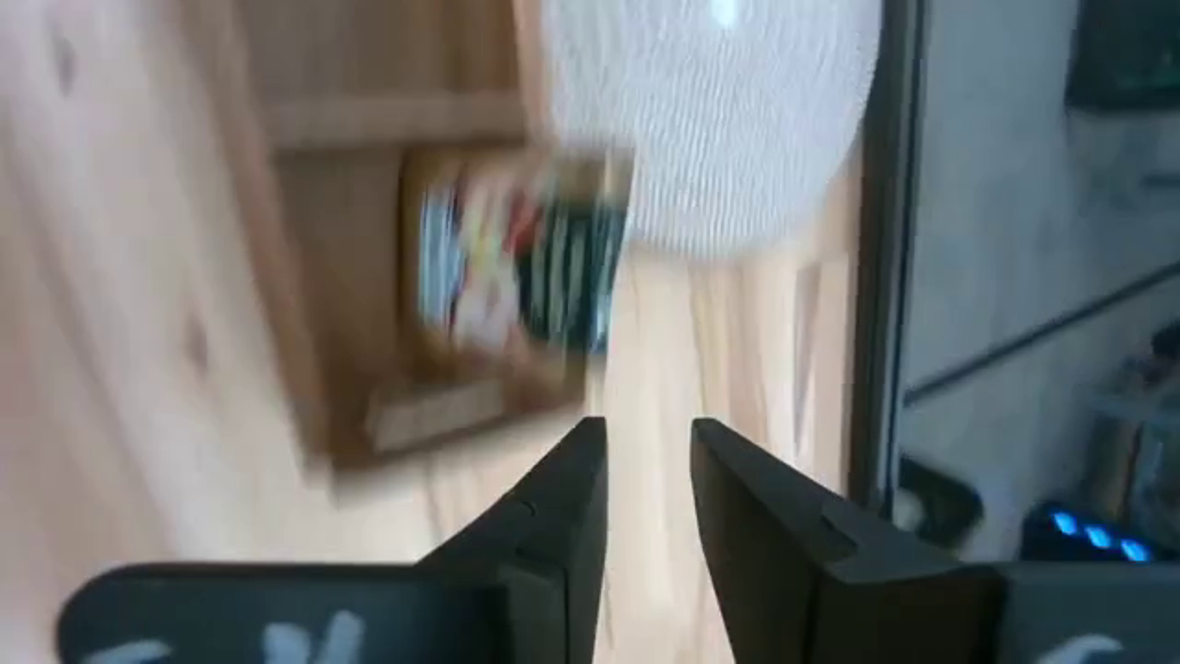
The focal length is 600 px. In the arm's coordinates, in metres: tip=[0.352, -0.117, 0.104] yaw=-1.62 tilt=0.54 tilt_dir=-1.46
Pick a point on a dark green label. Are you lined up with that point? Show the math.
Dark green label: at (568, 277)
Where the gripper would land: (510, 347)
Error right in the image ≈ 0.013 m
Error up in the image ≈ 0.020 m
Image right, in the arm's axes = (cos(yaw), sin(yaw)) = (cos(-1.62), sin(-1.62)) = (-0.049, -0.999)
Image up, in the arm's axes = (-sin(yaw), cos(yaw)) = (0.999, -0.049)
Move = error right × image right + error up × image up = 0.013 × (-0.049, -0.999) + 0.020 × (0.999, -0.049) = (0.019, -0.014) m
Goal = tip + move = (0.352, -0.117) + (0.019, -0.014) = (0.371, -0.131) m
Length of the move = √(0.019² + (-0.014)²) = 0.024 m
Lined up (within 0.02 m)? 0.024 ≥ 0.02, so no
